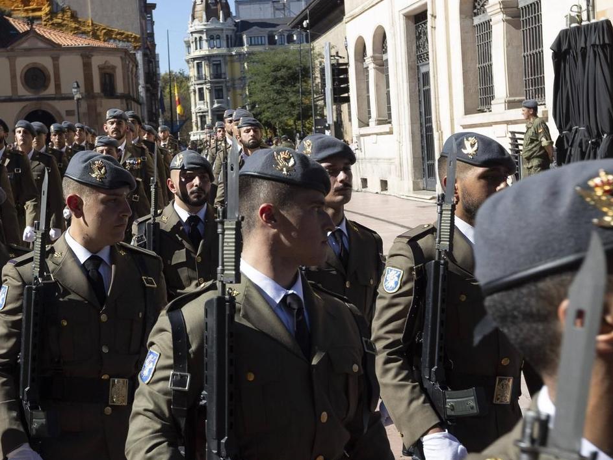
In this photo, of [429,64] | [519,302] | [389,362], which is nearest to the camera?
[519,302]

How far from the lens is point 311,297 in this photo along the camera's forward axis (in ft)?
12.3

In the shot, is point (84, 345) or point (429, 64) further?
point (429, 64)

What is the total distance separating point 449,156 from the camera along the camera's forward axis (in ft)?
16.8

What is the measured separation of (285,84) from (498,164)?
69.3m

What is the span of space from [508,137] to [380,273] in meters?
13.9

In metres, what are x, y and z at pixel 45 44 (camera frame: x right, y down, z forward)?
(-14.98, -10.66, 62.27)

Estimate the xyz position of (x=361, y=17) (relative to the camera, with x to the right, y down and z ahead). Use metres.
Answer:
(1.68, -6.51, 33.82)

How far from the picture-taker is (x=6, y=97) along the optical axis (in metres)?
62.1

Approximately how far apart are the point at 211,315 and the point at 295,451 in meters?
0.52

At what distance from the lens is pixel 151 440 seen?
3438mm

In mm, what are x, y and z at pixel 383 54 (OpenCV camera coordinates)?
(2227, -5112, 32333)

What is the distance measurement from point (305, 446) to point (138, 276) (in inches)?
69.4

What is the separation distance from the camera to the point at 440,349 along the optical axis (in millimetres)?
4757

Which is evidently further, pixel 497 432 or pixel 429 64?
pixel 429 64

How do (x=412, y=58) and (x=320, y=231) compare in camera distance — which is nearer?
(x=320, y=231)

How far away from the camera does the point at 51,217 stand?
13.5 m

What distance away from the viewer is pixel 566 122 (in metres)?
17.1

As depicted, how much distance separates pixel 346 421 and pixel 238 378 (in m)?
0.44

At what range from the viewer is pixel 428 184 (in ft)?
92.0

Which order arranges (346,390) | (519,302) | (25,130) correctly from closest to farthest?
(519,302) < (346,390) < (25,130)

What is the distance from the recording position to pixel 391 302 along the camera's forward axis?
4817 mm

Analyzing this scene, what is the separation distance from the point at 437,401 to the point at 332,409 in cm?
123
